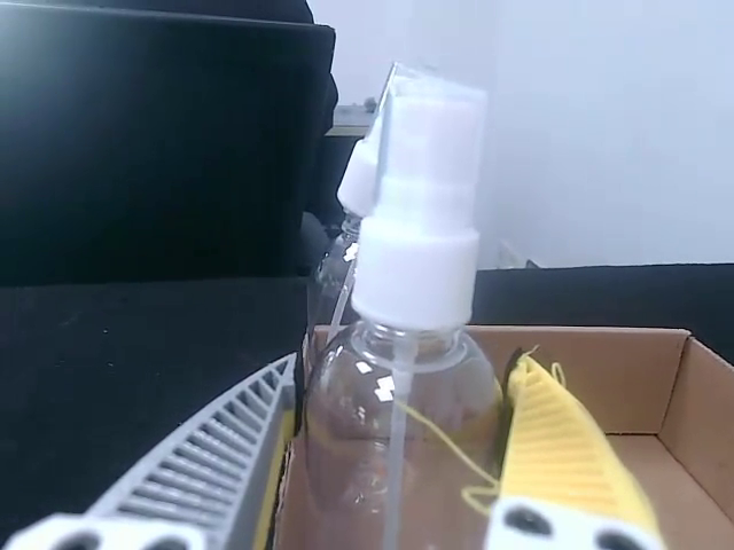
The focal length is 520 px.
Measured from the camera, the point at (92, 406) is 10in away.
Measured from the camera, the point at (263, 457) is 4in away.
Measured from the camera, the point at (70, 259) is 20in away.
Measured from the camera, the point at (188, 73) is 18in away.
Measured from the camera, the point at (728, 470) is 8in away.
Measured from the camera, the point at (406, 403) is 4in away.
